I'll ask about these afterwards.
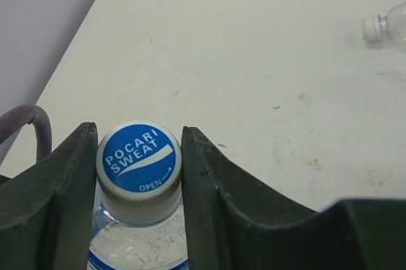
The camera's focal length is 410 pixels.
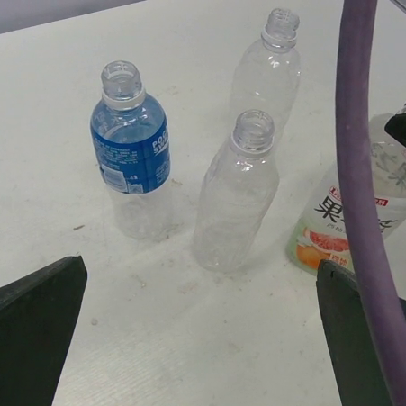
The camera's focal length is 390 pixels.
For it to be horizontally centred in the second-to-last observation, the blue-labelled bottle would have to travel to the right.
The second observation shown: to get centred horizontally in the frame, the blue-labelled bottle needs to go right.
